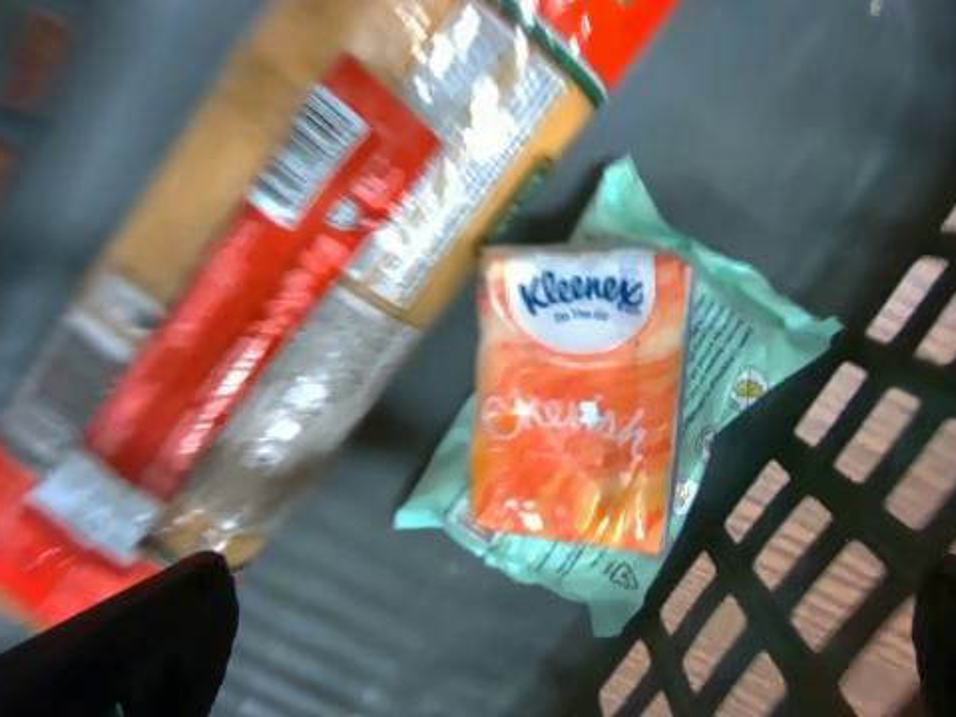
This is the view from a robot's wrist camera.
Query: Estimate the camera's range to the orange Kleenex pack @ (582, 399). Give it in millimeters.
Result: Its depth is about 160 millimeters.
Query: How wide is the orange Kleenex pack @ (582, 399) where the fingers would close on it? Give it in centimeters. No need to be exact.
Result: Roughly 5 centimeters.
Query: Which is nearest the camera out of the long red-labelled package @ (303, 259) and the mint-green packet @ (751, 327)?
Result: The long red-labelled package is closest.
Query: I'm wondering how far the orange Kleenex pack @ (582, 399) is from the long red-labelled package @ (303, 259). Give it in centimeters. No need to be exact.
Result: 8 centimeters or so.
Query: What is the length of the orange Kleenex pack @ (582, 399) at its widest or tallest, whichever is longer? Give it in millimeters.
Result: My estimate is 74 millimeters.
